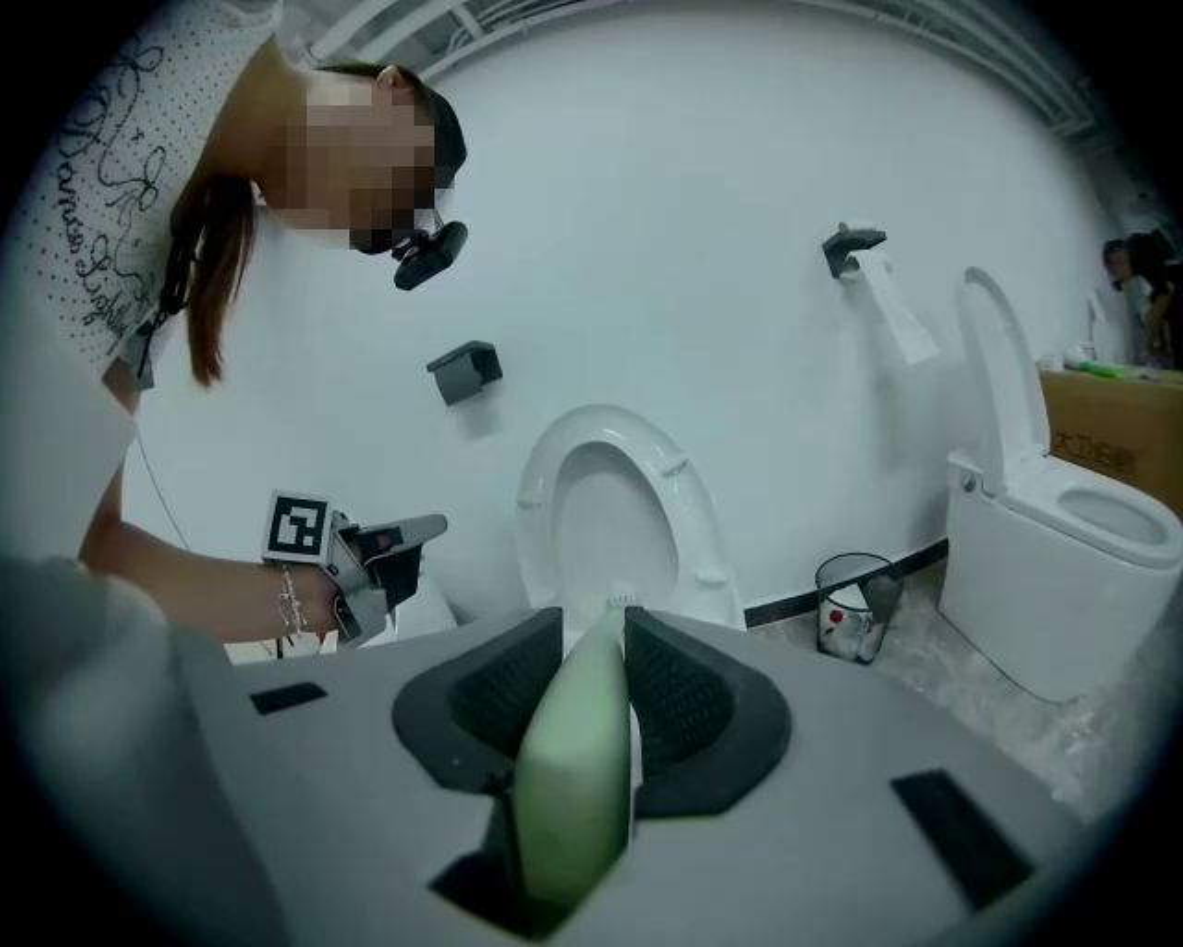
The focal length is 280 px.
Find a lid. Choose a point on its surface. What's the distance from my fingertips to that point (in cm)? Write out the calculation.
Where the fingertips would meet: at (576, 603), depth ≈ 10.7 cm
Lid: at (607, 507), depth ≈ 49.9 cm
Forward = object depth − fingertip depth = 49.9 − 10.7 = 39.2 cm
Right of the fingertips ≈ 3.1 cm
Down from the fingertips ≈ 1.1 cm
Total distance = √(forward² + right² + down²) = √(39.2² + 3.1² + 1.1²) = 39.3 cm
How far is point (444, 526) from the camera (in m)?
0.312
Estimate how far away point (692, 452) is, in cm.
71.0
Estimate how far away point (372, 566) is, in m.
0.236
